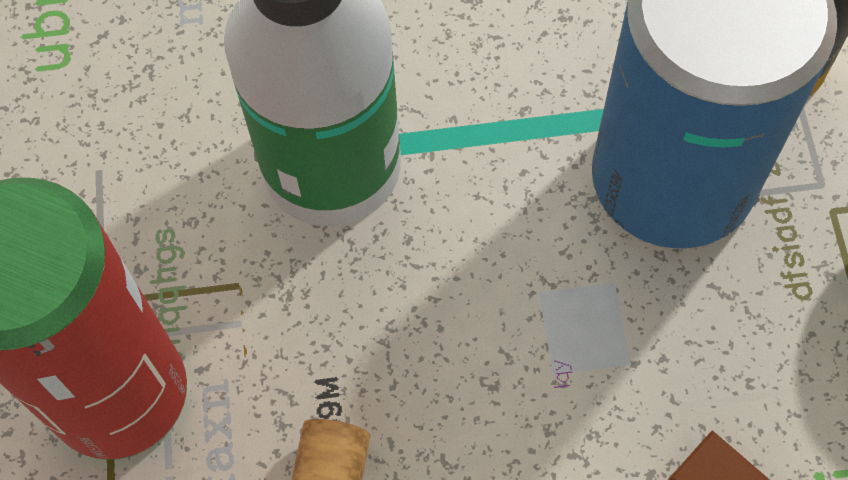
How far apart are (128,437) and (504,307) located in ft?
0.487

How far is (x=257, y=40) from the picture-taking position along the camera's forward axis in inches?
16.38

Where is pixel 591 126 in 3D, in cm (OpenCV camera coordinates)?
(6.9, -4.6, 52.8)

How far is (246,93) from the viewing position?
0.433 metres

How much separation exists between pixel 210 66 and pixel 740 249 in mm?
230

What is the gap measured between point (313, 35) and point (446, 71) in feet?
0.451

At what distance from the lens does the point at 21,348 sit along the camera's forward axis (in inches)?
14.08

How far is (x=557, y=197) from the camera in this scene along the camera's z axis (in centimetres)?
51.5

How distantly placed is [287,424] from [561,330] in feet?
0.360

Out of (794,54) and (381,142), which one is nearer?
(794,54)

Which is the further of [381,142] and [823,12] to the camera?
[381,142]

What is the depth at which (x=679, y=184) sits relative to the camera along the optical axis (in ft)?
1.481

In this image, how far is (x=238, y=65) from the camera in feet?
1.402

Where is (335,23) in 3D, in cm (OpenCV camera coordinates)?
(-2.8, -6.9, 41.1)

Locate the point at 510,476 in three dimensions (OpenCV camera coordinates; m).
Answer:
(0.032, 0.086, 0.471)

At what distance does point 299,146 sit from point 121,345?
9.7 cm

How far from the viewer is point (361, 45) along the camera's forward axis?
0.422 m

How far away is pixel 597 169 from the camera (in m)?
0.498

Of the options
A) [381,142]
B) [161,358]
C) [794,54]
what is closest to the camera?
[794,54]

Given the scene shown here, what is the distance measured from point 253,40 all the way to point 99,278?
0.099m

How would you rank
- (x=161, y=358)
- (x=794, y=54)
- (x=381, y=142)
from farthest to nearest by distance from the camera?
(x=381, y=142), (x=161, y=358), (x=794, y=54)

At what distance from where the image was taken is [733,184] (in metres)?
0.451
